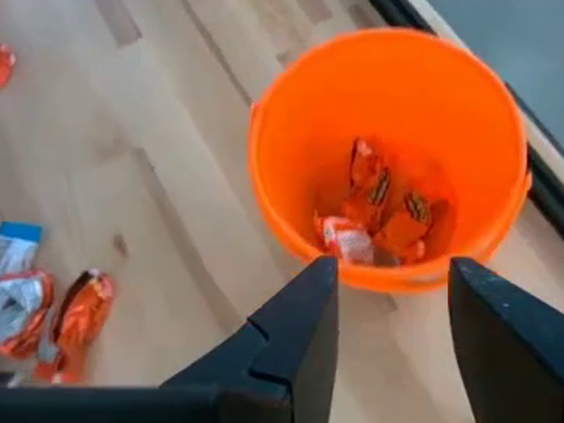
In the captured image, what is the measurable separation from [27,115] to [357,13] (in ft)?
0.957

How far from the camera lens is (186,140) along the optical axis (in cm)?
41.8

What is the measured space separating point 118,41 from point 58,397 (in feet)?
1.547

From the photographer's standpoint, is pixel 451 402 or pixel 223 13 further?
pixel 223 13

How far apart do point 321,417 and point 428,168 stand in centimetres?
29.8

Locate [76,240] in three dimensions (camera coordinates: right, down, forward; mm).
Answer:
(-152, 22, 406)

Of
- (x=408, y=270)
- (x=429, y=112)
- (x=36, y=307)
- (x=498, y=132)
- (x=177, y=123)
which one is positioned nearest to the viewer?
(x=408, y=270)

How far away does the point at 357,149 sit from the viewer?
0.373 meters

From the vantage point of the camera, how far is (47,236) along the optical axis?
0.412 meters

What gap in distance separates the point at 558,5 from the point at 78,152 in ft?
4.792

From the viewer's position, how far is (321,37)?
1.403ft

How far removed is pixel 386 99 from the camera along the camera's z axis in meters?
0.327

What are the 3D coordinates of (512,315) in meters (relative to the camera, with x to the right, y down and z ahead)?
(0.035, 0.016, 0.072)

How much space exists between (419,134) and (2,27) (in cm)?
39.2

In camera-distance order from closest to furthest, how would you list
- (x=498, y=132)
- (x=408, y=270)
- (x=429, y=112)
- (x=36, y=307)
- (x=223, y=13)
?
(x=408, y=270), (x=498, y=132), (x=429, y=112), (x=36, y=307), (x=223, y=13)

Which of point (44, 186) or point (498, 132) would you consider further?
point (44, 186)

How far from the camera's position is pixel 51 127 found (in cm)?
44.4

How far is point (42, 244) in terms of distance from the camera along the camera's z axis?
16.13 inches

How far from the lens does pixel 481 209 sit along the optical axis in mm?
287

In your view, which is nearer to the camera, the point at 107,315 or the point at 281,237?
the point at 281,237

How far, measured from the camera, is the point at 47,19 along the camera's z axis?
48.4cm

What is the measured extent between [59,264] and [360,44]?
274 mm

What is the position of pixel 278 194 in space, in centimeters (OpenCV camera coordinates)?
(-0.1, -1.0, 29.3)
